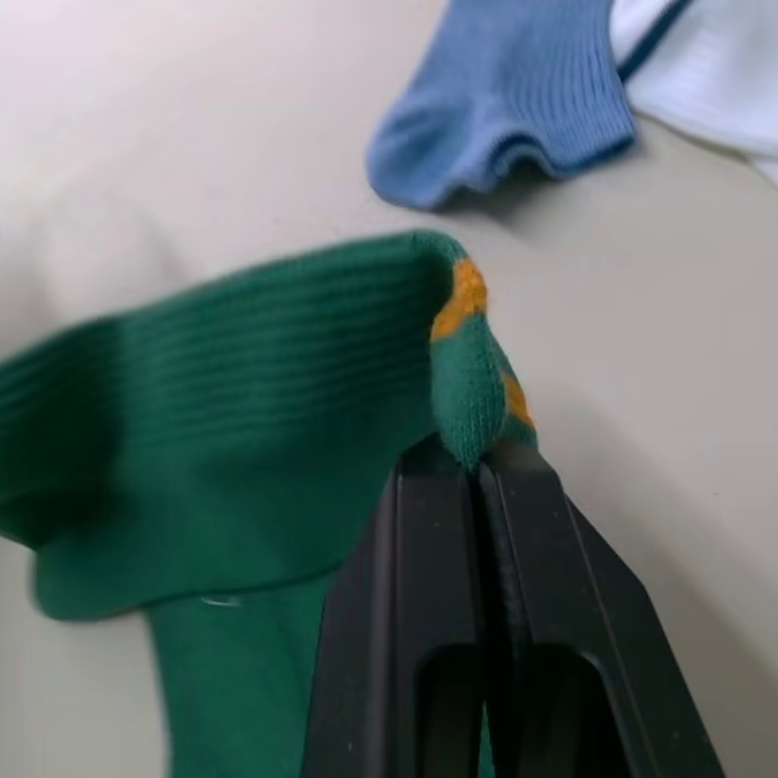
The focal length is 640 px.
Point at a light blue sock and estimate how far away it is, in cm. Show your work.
Location: (517, 81)
Endpoints: (390, 114), (614, 71)
Size in pixels = √((614 − 390)² + (114 − 71)²) = 228 px
True size ≈ 7.8 cm
Distance = focal length × true size ÷ size in pixels = 640 × 7.8 ÷ 228 = 21.9 cm
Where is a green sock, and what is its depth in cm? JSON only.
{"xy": [187, 453], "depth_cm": 14.7}
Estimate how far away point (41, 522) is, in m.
0.176
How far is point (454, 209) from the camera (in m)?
0.208
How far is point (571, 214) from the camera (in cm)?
19.1
